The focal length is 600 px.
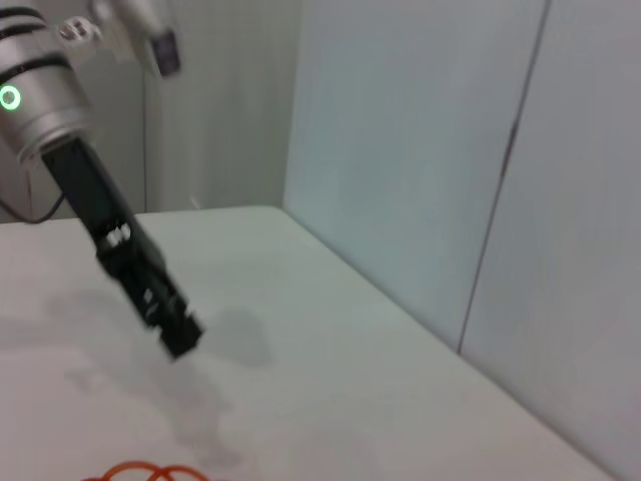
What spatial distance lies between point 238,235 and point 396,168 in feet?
0.801

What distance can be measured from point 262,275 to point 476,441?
12.50 inches

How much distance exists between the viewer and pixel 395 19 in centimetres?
66.4

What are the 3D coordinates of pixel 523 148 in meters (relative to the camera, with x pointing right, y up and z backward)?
(0.169, 0.080, -0.526)

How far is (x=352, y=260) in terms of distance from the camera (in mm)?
772

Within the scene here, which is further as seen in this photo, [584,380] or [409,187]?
[409,187]

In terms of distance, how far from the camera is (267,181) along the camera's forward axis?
148.1 centimetres

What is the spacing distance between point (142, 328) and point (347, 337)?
0.198m

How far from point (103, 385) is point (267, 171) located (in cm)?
102.3

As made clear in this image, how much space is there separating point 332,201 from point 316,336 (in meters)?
0.248

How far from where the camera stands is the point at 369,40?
71.0 centimetres

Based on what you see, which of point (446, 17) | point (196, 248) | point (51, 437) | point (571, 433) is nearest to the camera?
point (51, 437)

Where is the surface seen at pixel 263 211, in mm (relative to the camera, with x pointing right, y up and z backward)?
(-94, 45, -900)

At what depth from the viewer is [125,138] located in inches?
93.52

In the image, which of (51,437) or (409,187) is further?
(409,187)

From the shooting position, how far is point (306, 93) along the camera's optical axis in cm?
84.5

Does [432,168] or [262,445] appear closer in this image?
[262,445]

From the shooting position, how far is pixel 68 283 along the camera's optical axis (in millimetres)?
635

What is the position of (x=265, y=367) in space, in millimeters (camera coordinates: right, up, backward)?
(-55, -112, -545)

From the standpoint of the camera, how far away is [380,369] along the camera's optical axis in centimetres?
56.6

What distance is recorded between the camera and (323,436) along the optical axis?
473 mm

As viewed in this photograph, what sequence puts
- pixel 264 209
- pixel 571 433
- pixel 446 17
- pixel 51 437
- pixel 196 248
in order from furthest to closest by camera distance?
pixel 264 209 → pixel 196 248 → pixel 446 17 → pixel 571 433 → pixel 51 437

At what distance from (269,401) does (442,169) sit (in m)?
0.285
